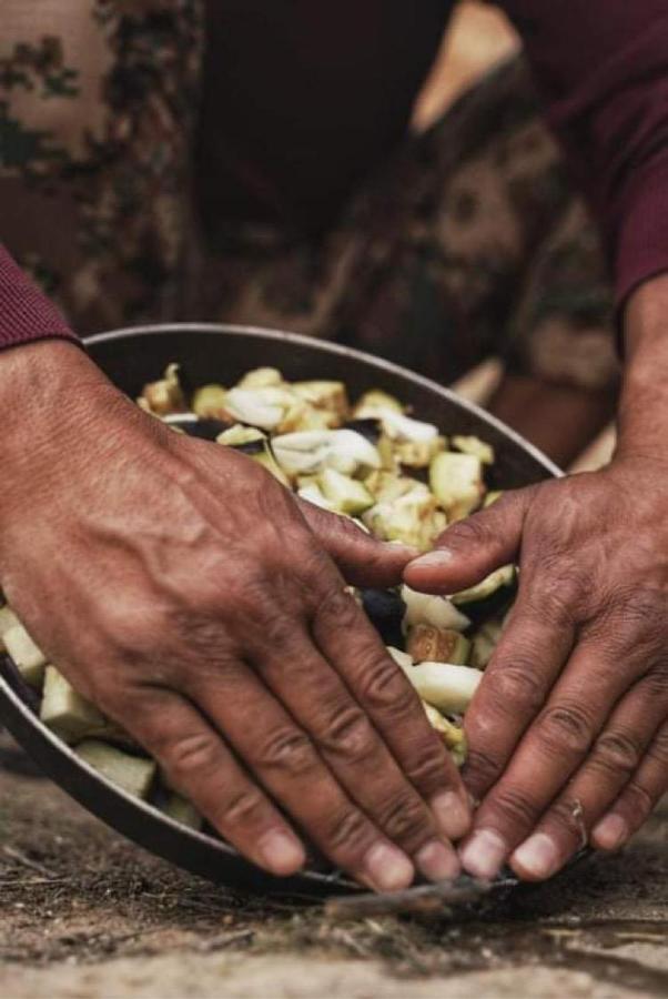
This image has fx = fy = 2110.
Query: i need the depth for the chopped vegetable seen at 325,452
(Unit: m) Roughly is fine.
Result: roughly 0.78 m
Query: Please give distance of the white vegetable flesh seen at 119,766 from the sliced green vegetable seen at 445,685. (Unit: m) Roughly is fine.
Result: roughly 0.11 m
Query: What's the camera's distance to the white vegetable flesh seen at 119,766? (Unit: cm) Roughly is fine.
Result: roughly 69 cm
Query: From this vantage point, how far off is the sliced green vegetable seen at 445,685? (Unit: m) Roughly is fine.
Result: roughly 0.71 m
